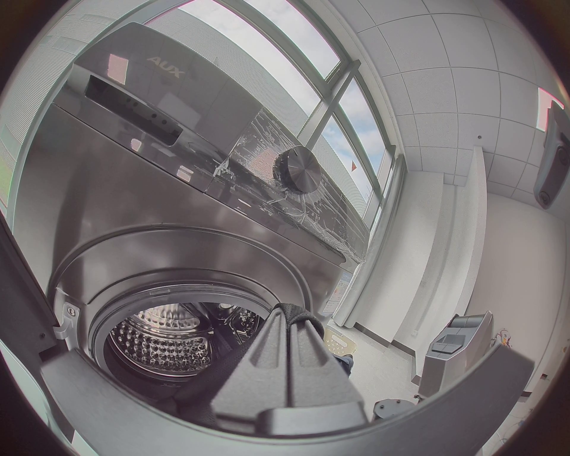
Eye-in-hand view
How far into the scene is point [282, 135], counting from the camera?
6.6 inches.
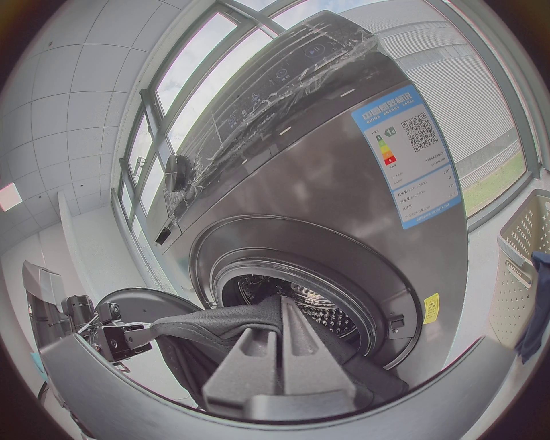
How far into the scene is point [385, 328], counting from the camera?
6.0 inches.
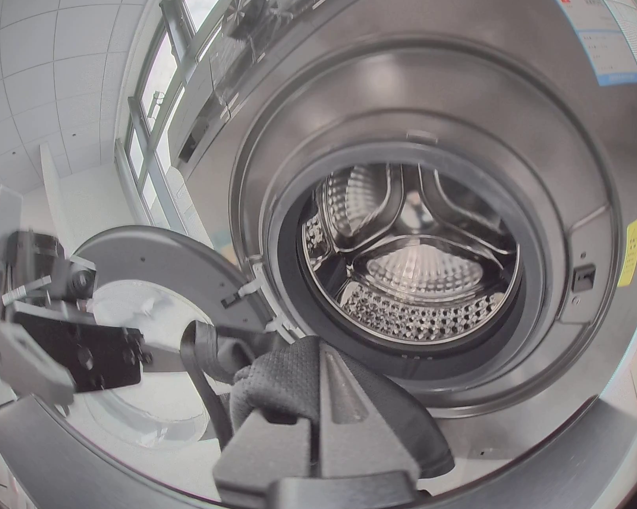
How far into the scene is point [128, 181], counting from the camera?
81.8 inches.
